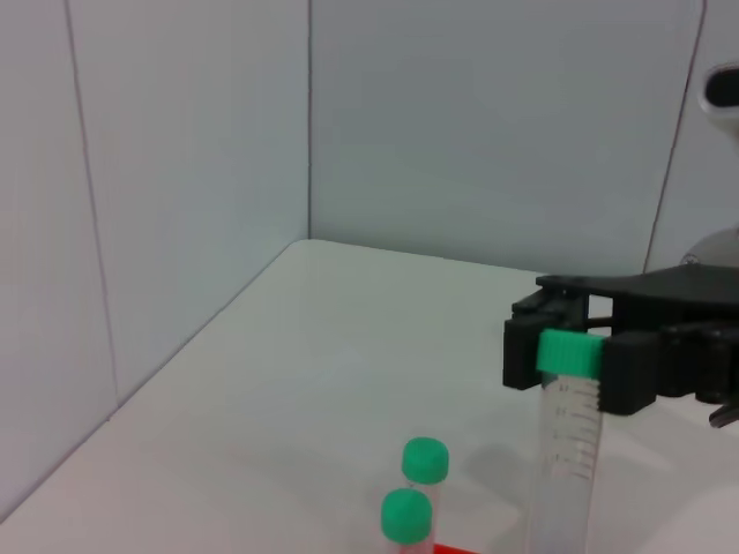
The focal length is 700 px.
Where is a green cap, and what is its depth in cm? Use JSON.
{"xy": [407, 507], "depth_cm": 28.5}
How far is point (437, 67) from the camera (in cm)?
70.6
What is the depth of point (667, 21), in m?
0.635
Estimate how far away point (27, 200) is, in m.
0.380
